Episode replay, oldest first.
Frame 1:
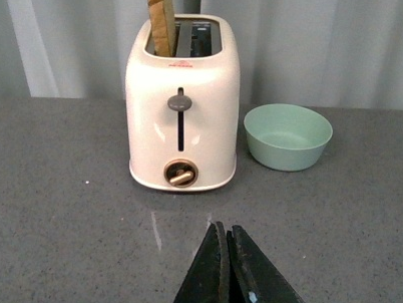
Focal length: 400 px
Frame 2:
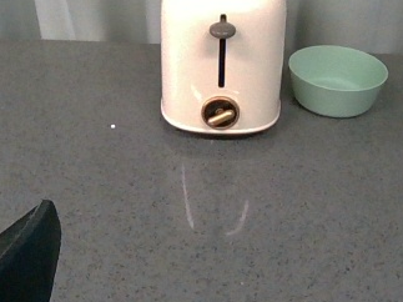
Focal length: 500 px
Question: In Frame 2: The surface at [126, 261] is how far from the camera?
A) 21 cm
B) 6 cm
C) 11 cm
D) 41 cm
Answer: D

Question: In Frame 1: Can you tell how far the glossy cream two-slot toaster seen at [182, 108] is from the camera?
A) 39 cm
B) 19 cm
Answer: A

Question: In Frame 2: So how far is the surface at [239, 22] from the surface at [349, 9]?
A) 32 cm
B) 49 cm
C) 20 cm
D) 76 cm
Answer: A

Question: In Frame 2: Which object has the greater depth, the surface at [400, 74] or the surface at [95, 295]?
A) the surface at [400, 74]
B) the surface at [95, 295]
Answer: A

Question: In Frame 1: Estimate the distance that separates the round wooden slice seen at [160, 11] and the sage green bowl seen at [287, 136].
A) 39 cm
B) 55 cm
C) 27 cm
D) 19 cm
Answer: C

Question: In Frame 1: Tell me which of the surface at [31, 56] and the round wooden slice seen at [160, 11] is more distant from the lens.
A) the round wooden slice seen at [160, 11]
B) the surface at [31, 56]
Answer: B

